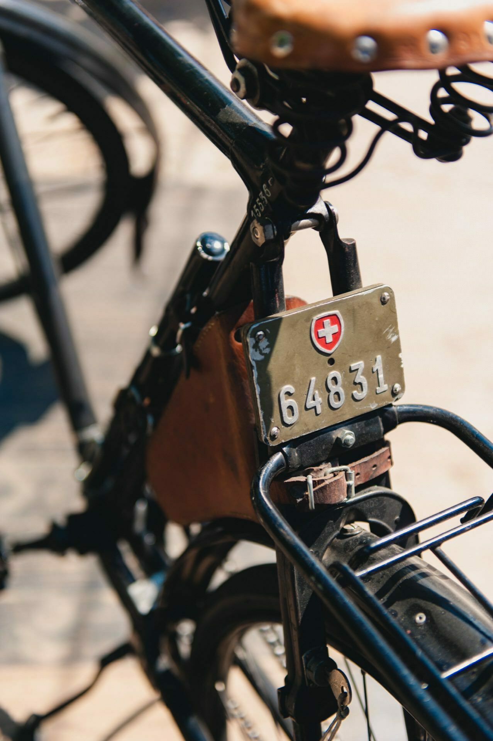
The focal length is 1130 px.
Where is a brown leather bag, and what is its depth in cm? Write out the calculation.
Location: (227, 439)
Edge pixels: (180, 379), (300, 508)
Apparent span = √((300 − 180)² + (508 − 379)²) = 176 px
True span ≈ 14.4 cm
Distance from the camera = focal length × true span ÷ apparent span = 1130 × 14.4 ÷ 176 = 92.5 cm
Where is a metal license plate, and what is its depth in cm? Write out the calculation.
Location: (323, 364)
Edge pixels: (255, 405), (396, 319)
Apparent span = √((396 − 255)² + (405 − 319)²) = 165 px
True span ≈ 11.8 cm
Distance from the camera = focal length × true span ÷ apparent span = 1130 × 11.8 ÷ 165 = 80.8 cm
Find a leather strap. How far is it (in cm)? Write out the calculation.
Location: (338, 479)
Edge pixels: (291, 496), (391, 458)
Apparent span = √((391 − 291)² + (496 − 458)²) = 107 px
True span ≈ 7.7 cm
Distance from the camera = focal length × true span ÷ apparent span = 1130 × 7.7 ÷ 107 = 81.3 cm
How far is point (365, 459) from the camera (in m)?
0.836
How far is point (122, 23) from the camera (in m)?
0.894
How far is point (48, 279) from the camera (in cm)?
129.9
